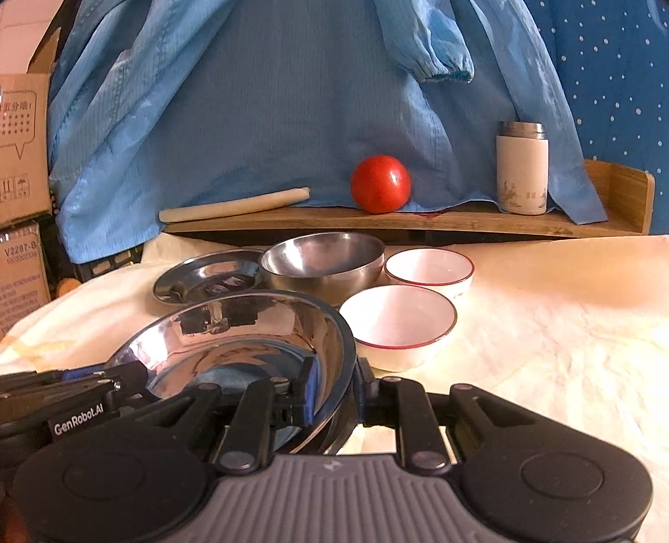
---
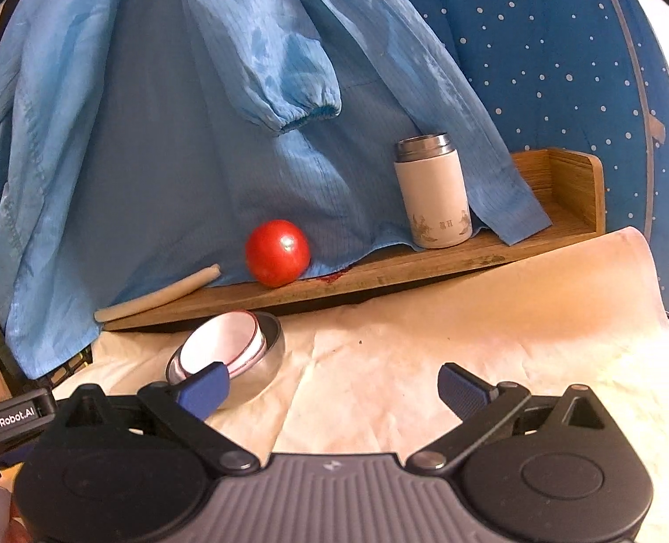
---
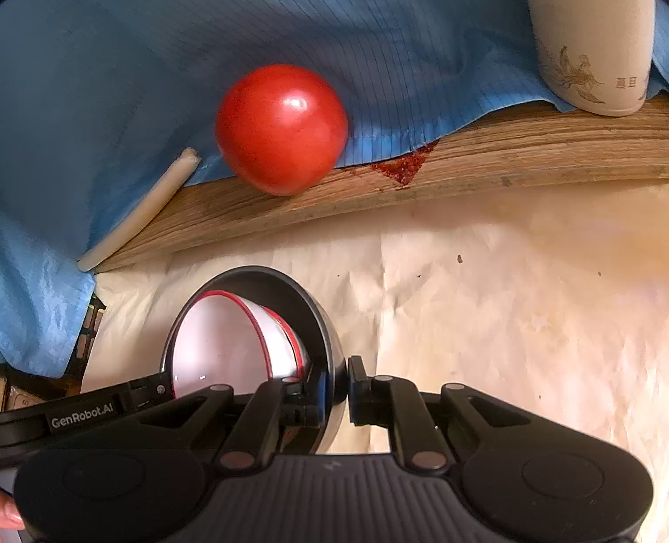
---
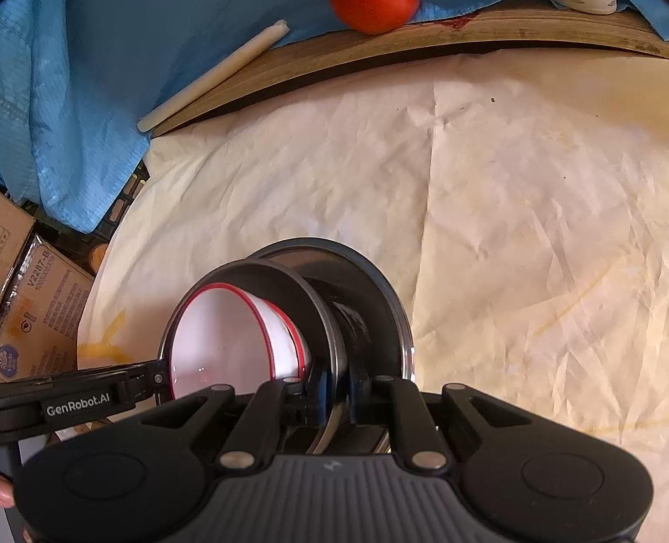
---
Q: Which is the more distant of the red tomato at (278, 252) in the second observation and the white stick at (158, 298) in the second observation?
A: the white stick
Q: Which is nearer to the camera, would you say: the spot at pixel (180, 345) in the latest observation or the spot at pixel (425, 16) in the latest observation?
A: the spot at pixel (180, 345) in the latest observation
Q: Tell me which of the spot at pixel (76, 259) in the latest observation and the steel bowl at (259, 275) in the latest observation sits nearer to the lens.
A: the steel bowl at (259, 275) in the latest observation
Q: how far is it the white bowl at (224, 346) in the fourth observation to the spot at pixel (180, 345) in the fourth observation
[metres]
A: 0.026 m
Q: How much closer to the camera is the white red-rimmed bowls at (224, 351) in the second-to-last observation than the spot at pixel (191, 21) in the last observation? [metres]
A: 0.098 m
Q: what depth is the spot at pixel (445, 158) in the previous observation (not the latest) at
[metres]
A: 0.145 m
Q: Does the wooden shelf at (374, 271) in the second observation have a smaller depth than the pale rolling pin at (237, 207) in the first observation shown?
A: yes
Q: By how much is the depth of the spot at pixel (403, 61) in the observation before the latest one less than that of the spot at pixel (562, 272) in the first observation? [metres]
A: 0.141 m
